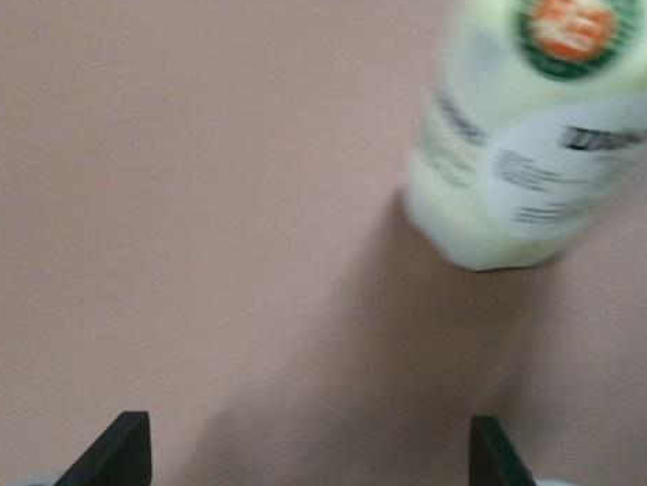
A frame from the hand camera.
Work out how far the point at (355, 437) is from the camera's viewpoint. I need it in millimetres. 184 millimetres
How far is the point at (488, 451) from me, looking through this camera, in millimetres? 132 millimetres
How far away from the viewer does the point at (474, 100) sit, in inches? 6.2 inches
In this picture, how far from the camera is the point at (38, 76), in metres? 0.264 metres
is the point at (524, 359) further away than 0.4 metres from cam no
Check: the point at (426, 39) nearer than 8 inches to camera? no
